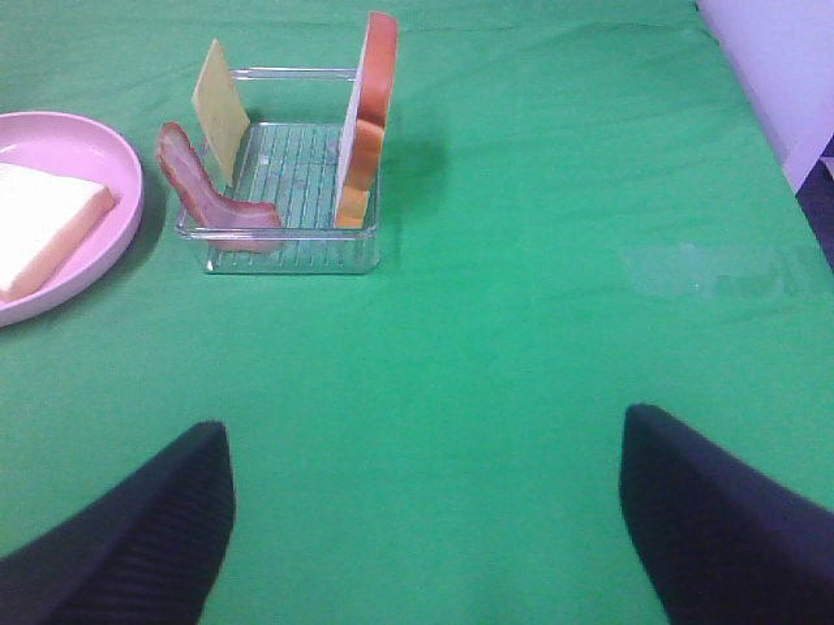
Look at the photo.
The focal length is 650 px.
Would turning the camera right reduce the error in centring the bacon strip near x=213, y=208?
no
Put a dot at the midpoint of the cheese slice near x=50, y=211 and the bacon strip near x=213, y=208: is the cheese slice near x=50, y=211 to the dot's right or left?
left
